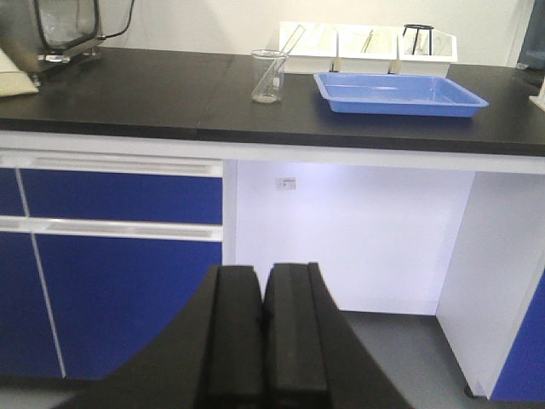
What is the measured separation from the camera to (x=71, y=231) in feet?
2.775

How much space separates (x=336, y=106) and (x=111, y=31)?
887 millimetres

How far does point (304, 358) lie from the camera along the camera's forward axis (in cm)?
7.8

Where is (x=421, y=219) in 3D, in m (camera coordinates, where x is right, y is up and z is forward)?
(0.452, -0.091, 1.196)

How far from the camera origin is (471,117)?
834 mm

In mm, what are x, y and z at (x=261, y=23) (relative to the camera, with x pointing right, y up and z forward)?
(-5, 515, 1321)

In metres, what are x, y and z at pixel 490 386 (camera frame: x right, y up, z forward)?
(0.547, -0.477, 1.013)

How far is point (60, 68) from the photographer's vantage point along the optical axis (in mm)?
1037

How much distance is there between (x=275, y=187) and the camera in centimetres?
116.7

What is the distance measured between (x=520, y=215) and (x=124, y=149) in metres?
0.834

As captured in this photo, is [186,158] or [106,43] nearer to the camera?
[186,158]

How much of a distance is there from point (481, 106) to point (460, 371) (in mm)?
783

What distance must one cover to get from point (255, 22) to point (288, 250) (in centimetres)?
71.9

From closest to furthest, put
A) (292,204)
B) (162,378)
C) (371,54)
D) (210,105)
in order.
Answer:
(162,378), (210,105), (371,54), (292,204)

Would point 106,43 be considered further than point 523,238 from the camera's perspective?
Yes

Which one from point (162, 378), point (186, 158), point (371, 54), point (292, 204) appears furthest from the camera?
point (292, 204)

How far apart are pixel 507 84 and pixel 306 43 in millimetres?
561

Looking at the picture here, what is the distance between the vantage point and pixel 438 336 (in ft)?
4.272

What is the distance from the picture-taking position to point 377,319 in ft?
4.426

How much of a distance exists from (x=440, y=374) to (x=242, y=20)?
1.194 metres

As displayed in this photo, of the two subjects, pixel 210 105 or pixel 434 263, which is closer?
pixel 210 105

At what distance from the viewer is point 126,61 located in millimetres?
1179

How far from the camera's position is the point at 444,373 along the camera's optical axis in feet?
3.869
